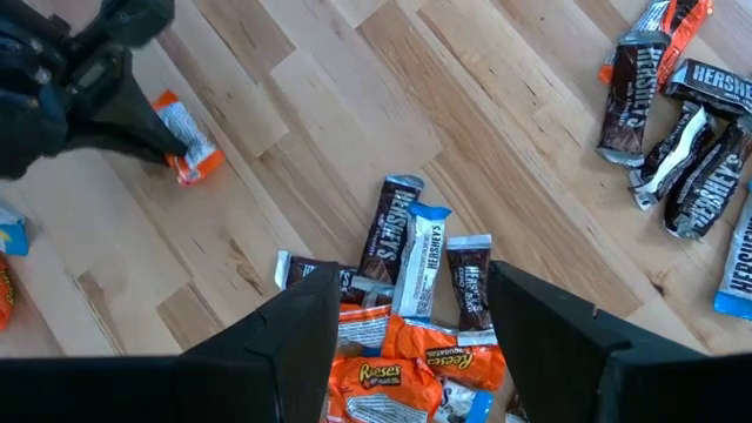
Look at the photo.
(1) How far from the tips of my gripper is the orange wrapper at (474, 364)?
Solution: 17.9 centimetres.
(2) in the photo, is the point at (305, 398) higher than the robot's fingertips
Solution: No.
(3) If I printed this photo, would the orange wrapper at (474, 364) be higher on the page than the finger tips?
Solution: No.
